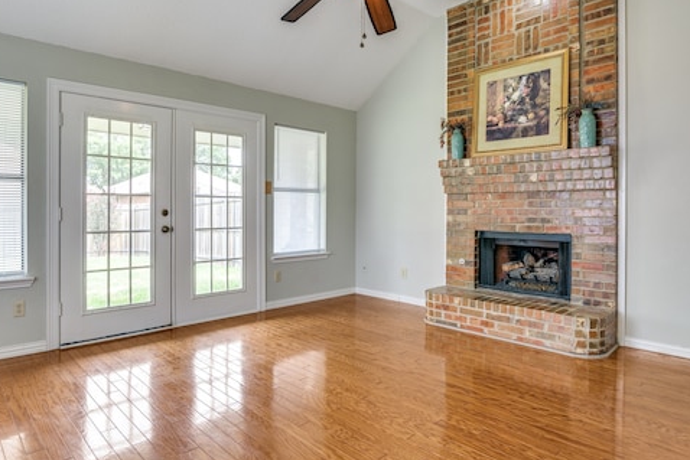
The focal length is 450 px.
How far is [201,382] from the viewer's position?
296cm

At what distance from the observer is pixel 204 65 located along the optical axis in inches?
170

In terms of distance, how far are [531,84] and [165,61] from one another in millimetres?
3421

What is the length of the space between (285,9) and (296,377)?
326 centimetres

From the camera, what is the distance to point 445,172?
477 cm

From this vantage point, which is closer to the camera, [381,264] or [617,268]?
[617,268]

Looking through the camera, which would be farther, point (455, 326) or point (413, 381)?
point (455, 326)

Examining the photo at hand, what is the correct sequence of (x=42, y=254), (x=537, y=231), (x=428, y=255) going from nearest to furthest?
(x=42, y=254)
(x=537, y=231)
(x=428, y=255)

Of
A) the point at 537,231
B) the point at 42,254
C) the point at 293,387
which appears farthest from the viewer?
the point at 537,231

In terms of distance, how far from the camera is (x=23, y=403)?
8.53 feet

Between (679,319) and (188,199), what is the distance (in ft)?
14.2

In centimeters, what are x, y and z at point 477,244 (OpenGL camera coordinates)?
(134, -15, -466)

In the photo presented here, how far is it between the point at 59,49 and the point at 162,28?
833 mm

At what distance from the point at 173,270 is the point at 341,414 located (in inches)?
98.1

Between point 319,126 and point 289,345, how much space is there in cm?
292

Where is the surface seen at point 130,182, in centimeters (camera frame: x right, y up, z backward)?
(-195, 43, -397)

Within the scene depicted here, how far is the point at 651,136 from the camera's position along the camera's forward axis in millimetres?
3668

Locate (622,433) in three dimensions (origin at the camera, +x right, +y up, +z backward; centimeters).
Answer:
(141, -104, -238)

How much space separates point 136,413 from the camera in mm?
2502

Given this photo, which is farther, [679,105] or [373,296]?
[373,296]

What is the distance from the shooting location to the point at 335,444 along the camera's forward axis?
7.25 ft

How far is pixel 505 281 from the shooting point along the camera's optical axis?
4583 millimetres

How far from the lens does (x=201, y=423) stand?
2.40 m
